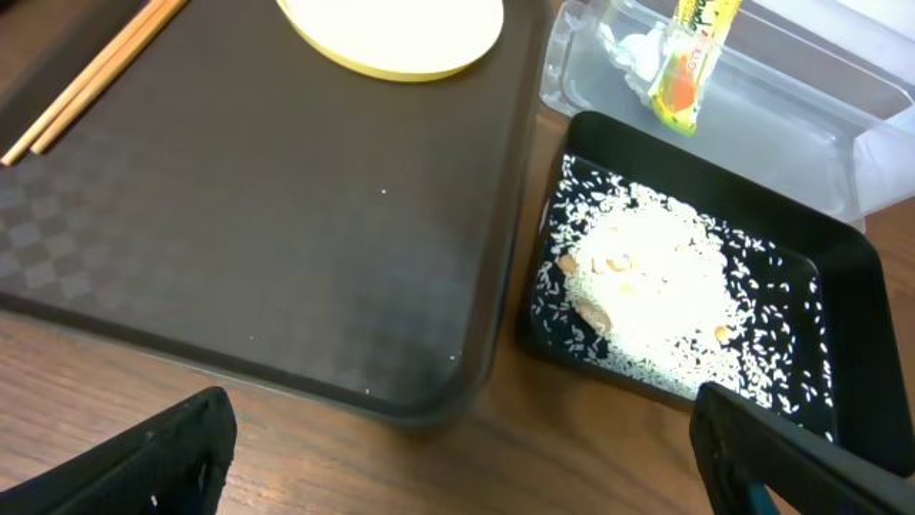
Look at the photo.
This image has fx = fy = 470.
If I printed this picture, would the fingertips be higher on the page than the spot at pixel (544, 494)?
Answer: yes
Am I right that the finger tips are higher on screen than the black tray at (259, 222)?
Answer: no
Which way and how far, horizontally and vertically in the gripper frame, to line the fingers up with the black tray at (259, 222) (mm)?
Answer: left: 118 mm and down: 27 mm
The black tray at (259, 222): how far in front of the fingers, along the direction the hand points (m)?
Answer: 0.189 m
